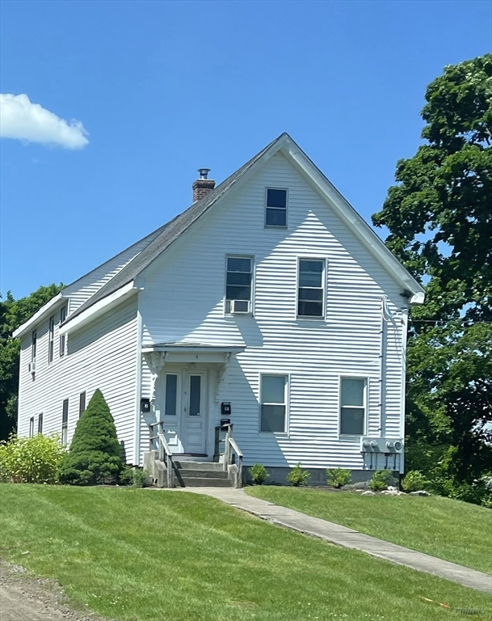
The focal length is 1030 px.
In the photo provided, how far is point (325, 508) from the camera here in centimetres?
2050

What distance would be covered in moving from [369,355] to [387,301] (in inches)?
58.0

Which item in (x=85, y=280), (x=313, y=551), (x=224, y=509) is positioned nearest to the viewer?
(x=313, y=551)

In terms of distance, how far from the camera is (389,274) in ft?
86.3

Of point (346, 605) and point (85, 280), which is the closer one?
point (346, 605)

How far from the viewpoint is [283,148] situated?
84.5ft

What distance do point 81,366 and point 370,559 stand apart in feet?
58.6

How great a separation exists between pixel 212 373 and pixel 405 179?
545 inches

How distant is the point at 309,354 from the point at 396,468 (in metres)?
3.57

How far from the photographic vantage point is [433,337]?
109 feet

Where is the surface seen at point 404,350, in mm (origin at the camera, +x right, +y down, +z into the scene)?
(4040, 1020, 26172)

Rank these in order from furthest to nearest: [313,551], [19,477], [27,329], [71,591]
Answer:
[27,329] > [19,477] > [313,551] > [71,591]

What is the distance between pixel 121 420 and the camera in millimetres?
25859

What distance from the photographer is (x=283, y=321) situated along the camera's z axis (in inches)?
1011

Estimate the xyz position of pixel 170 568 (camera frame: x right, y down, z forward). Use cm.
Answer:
(-93, 318, 1267)

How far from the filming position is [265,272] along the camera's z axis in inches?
1012

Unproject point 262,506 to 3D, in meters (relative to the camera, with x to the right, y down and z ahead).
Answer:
(0.32, 3.74, 19.56)

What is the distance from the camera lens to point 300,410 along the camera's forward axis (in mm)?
25469

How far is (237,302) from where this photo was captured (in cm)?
2531

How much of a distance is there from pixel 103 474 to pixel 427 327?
14.3m

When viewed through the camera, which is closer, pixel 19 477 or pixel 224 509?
pixel 224 509

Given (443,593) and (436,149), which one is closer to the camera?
(443,593)

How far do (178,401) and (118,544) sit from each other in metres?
10.9
